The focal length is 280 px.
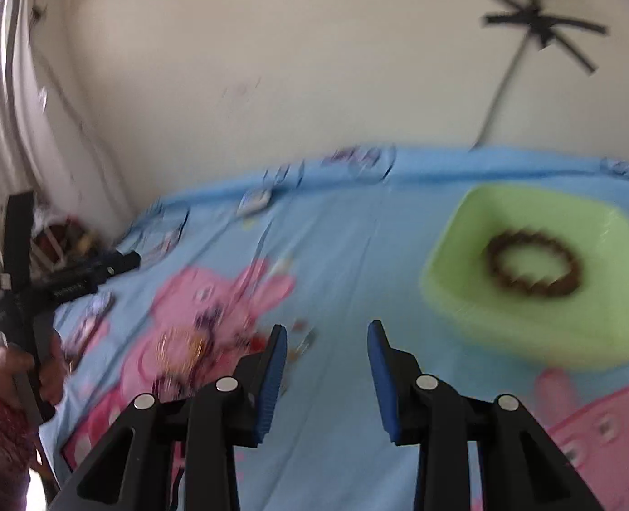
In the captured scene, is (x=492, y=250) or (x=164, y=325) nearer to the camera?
(x=492, y=250)

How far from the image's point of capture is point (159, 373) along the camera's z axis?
0.224 m

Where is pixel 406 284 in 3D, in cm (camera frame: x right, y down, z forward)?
(7.8, 2.4, 22.7)

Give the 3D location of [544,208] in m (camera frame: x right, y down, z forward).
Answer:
(0.208, -0.045, 0.186)

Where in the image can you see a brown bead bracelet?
(534, 268)

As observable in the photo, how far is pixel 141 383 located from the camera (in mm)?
218

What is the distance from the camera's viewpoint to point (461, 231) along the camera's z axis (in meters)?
0.198

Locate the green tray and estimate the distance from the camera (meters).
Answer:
(482,317), 0.116 meters

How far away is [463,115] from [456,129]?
0.024 metres

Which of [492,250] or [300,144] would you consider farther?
[300,144]

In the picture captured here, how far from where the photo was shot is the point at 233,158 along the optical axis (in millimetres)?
518

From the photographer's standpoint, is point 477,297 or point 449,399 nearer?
point 449,399

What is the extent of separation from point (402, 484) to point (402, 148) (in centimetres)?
40.6

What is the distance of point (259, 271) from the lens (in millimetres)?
310

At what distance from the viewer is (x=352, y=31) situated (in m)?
0.303

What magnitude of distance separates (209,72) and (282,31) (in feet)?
0.541

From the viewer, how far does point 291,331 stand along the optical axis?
22.4 cm

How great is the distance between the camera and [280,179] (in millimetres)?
463

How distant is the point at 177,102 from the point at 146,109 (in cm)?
11.8
